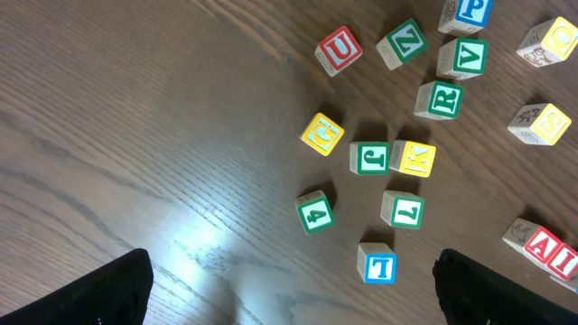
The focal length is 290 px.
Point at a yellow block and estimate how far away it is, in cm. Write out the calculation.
Location: (321, 134)
Endpoints: (309, 125), (336, 144)
Size in pixels = sqrt((336 - 309)^2 + (144 - 125)^2) = 33 px
Real size ≈ 3.1 cm
Distance = focal length * real size / size in pixels = 290 * 3.1 / 33 = 27.2 cm
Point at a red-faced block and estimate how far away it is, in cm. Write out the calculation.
Location: (338, 51)
Endpoints: (321, 62), (354, 39)
Size in pixels = sqrt((354 - 321)^2 + (62 - 39)^2) = 40 px
Real size ≈ 3.5 cm
Distance = focal length * real size / size in pixels = 290 * 3.5 / 40 = 25.4 cm
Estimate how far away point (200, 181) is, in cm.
29.9
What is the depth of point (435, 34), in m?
0.290
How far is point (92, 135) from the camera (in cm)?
29.1
